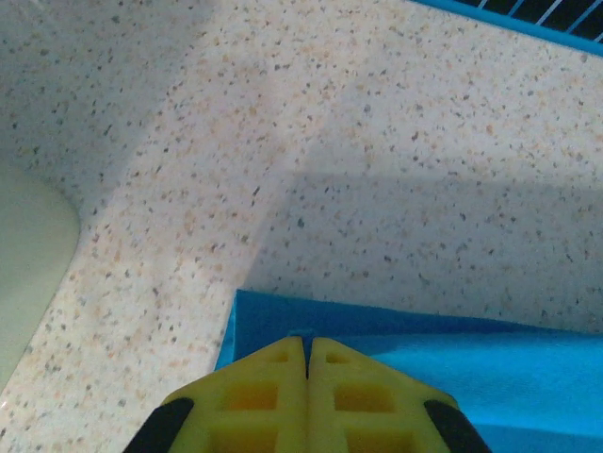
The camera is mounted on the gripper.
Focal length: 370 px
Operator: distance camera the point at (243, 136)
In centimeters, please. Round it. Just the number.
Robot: 18
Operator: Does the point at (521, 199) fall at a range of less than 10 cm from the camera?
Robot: no
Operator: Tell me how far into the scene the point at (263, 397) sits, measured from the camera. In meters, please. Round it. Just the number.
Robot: 0.07
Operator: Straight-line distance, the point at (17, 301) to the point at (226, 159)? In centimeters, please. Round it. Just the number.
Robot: 10
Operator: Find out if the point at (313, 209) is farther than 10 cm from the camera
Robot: yes
